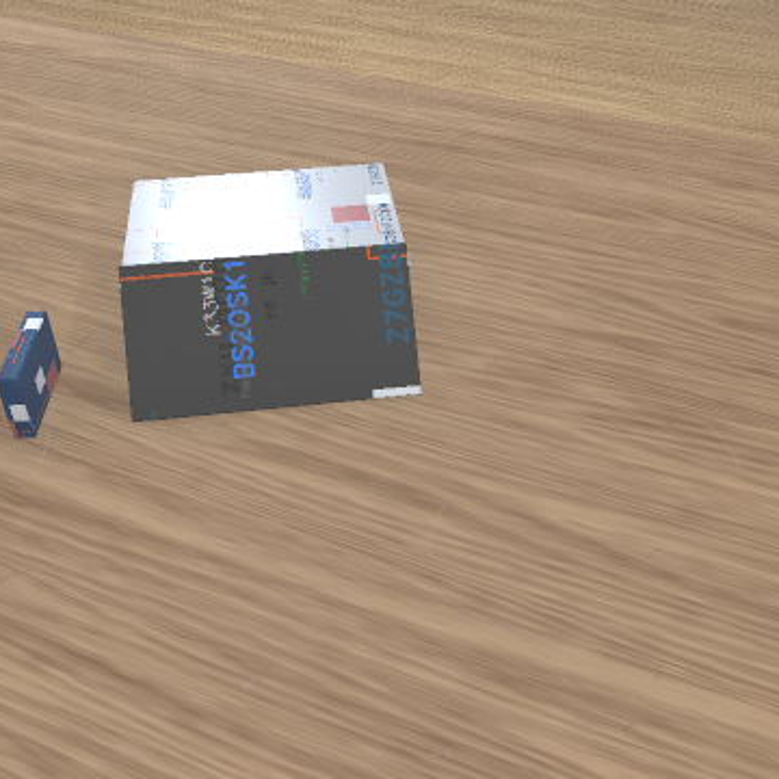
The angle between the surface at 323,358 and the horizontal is 48°.
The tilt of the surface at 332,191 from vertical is 90°.
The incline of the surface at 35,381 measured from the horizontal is 90°.
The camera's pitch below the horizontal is 39°.
